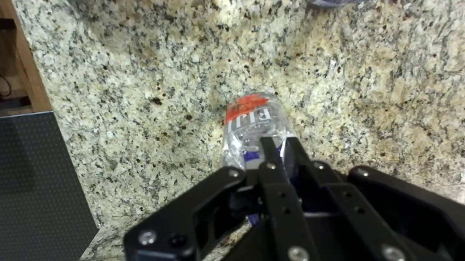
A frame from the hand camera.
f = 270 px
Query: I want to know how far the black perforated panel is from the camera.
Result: Roughly 1434 millimeters
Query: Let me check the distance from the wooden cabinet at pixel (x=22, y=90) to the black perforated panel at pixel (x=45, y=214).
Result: Roughly 676 millimeters
